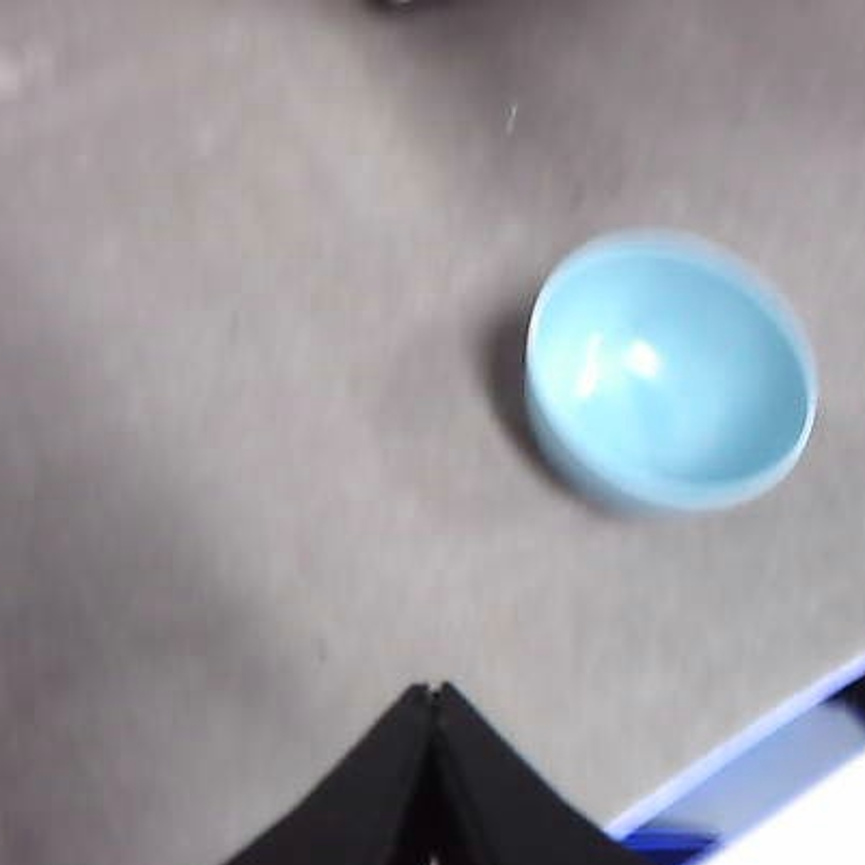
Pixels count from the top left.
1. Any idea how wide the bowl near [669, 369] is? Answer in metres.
Probably around 0.12 metres.
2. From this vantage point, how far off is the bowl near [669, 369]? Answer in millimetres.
Looks like 442 millimetres.
